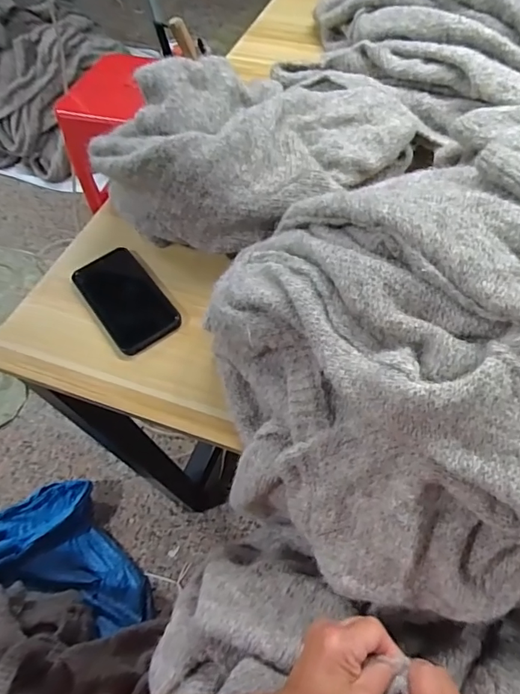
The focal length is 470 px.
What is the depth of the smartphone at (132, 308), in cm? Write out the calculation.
Edges: (97, 258), (155, 342)
Actual size across the line of sight ≈ 12.6 cm
Size in pixels = √((155 − 97)² + (342 − 258)²) = 102 px
Depth = focal length × actual size / size in pixels = 470 × 12.6 / 102 = 58.1 cm
